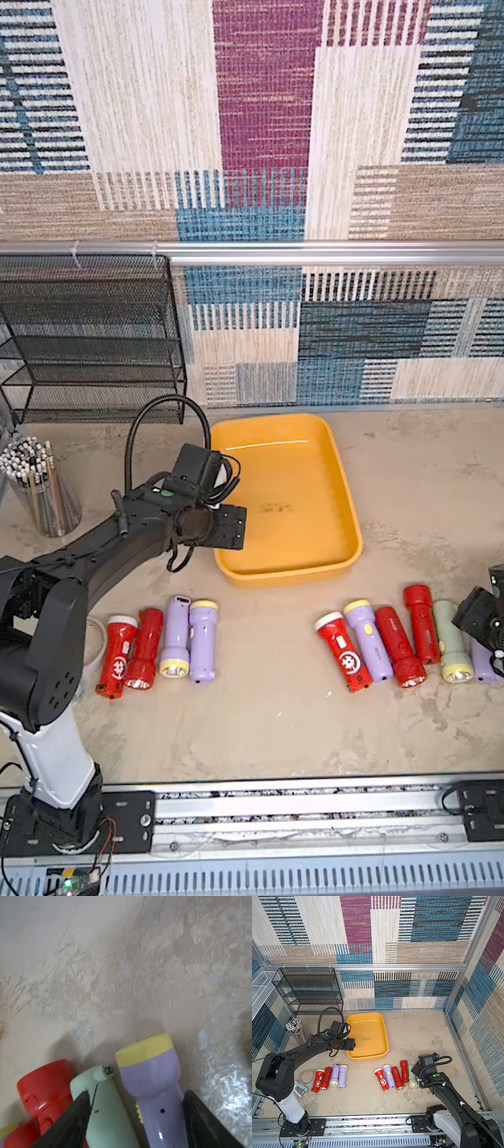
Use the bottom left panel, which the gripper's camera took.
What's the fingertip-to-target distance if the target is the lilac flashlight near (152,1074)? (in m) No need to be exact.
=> The gap between the jaw tips and the lilac flashlight near (152,1074) is about 0.02m.
